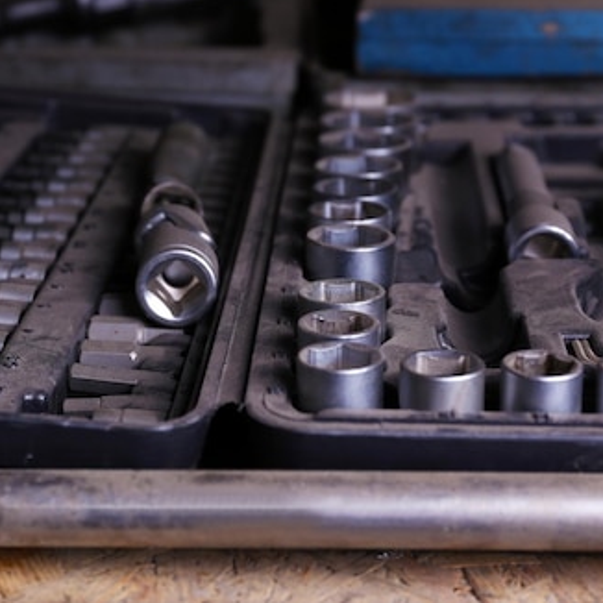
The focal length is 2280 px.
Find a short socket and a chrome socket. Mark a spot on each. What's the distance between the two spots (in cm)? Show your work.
Short socket: at (370, 119), depth ≈ 82.8 cm
Chrome socket: at (176, 265), depth ≈ 69.1 cm
Difference in the image plane ≈ 8.4 cm
Depth difference = 82.8 - 69.1 = 13.7 cm
Distance = √(difference in the image plane² + depth difference²) = √(8.4² + 13.7²) = 16.1 cm
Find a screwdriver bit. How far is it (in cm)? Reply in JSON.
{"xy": [132, 332], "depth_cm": 67.4}
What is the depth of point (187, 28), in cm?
105.5
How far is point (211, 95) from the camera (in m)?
0.916
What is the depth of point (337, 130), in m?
0.814
